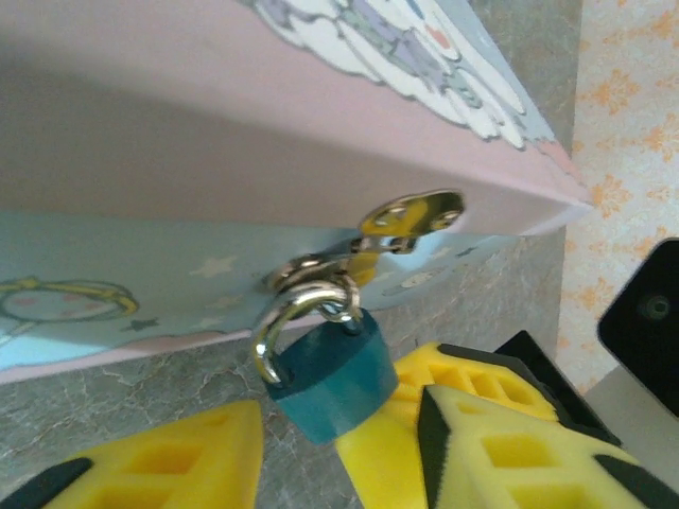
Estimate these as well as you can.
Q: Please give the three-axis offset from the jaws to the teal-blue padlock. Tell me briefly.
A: The fingertips need to go 0.1 centimeters to the left, 1.6 centimeters up and 0.7 centimeters back.
